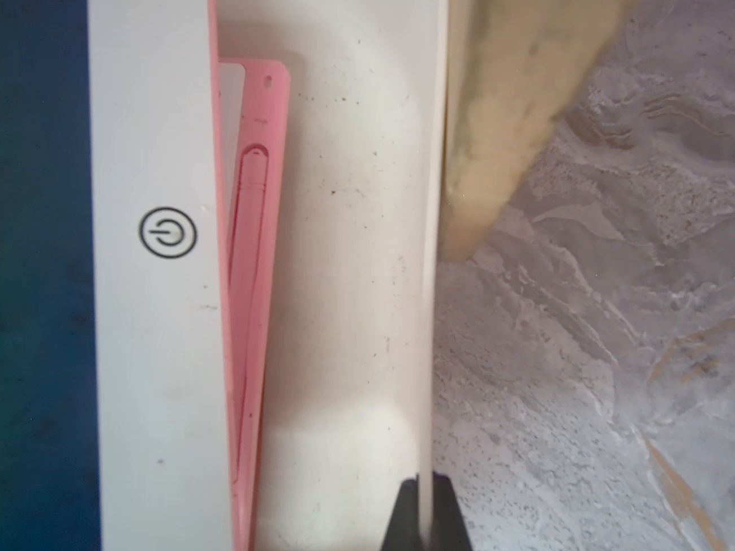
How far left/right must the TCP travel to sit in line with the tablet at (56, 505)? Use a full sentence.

Relative to the jaws, the side-to-side position of the tablet at (56, 505) is 3.2 inches to the left.

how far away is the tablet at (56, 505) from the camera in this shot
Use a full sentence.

The estimated depth of the tablet at (56, 505) from the camera is 3.3 inches.

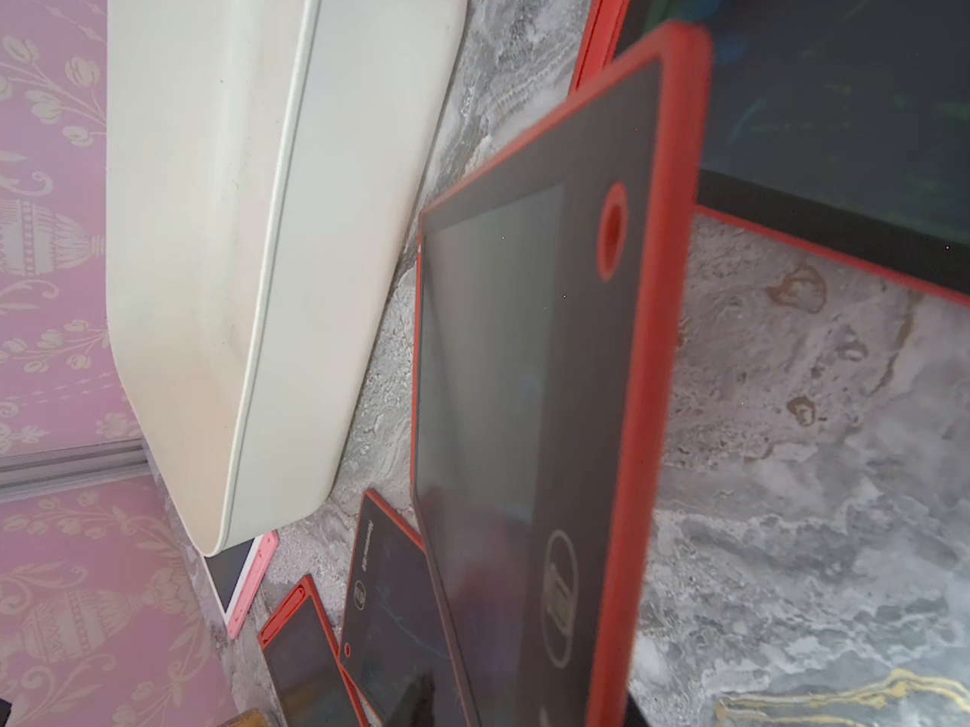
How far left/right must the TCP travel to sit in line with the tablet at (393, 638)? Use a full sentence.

Relative to the jaws, the side-to-side position of the tablet at (393, 638) is 2.9 inches to the left.

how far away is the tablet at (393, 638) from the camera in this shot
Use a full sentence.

The estimated depth of the tablet at (393, 638) from the camera is 12.8 inches.

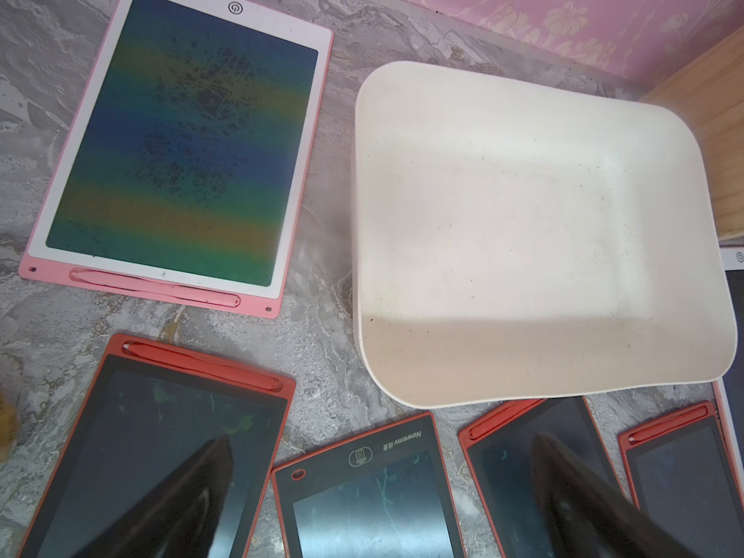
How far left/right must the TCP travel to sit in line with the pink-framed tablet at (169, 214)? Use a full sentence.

Relative to the jaws, the side-to-side position of the pink-framed tablet at (169, 214) is 7.0 inches to the left.

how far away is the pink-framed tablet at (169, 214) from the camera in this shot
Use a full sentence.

The estimated depth of the pink-framed tablet at (169, 214) from the camera is 10.3 inches.

